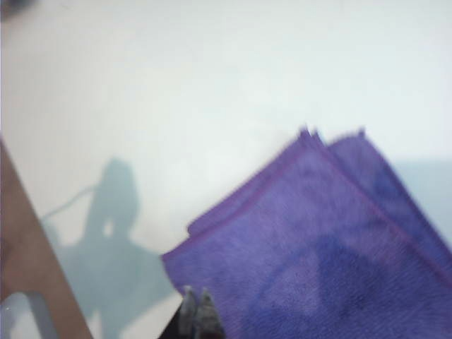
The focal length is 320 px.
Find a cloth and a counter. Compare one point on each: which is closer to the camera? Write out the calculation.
Cloth: pixel (325, 247), depth ≈ 21.0 cm
Counter: pixel (177, 85), depth ≈ 30.9 cm
Comparison: 21.0 < 30.9
Closer to the camera: cloth
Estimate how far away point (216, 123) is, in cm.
28.2
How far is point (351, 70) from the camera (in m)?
0.23
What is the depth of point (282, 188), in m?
0.23
